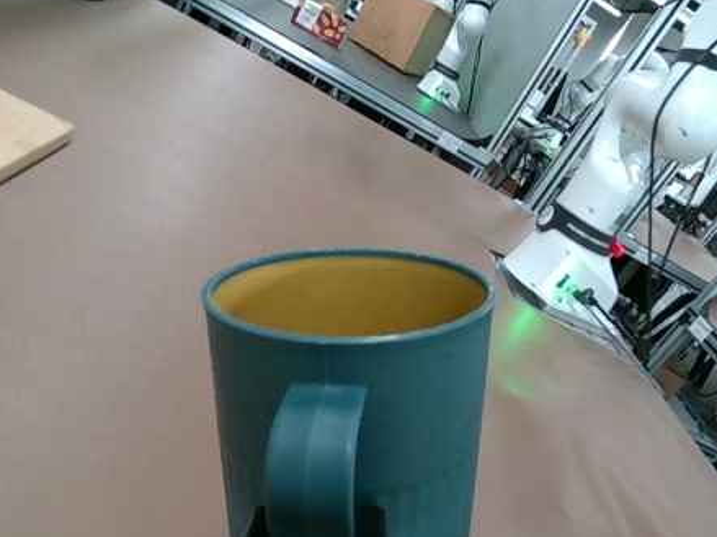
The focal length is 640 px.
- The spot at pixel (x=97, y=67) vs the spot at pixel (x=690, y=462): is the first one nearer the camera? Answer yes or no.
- no
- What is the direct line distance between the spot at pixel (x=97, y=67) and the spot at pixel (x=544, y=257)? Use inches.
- 29.1 inches
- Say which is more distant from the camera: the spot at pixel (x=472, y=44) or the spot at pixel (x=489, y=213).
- The spot at pixel (x=472, y=44) lies farther out.
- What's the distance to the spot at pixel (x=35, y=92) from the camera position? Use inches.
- Maybe 29.0 inches.
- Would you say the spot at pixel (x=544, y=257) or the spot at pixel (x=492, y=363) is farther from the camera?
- Probably the spot at pixel (x=544, y=257).
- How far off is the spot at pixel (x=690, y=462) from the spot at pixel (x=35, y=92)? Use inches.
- roughly 36.2 inches
